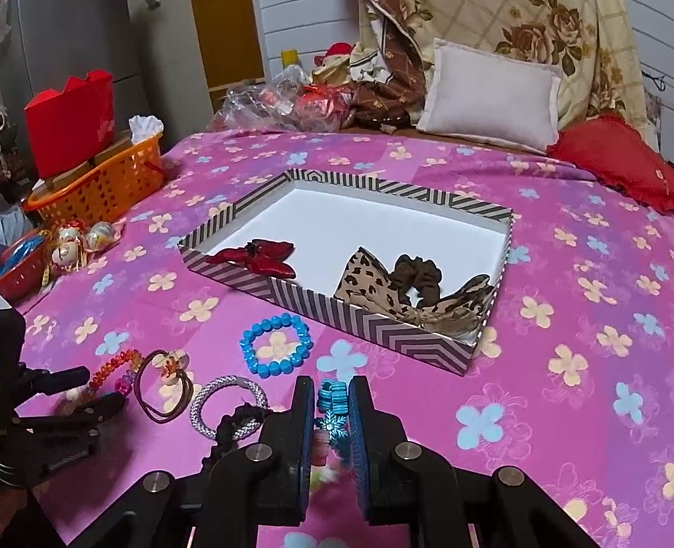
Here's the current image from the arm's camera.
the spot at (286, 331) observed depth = 28.6 cm
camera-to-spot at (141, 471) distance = 18.2 cm
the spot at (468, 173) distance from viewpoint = 51.0 cm
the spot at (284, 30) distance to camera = 107.3 cm
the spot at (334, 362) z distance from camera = 25.6 cm
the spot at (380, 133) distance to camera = 91.2 cm
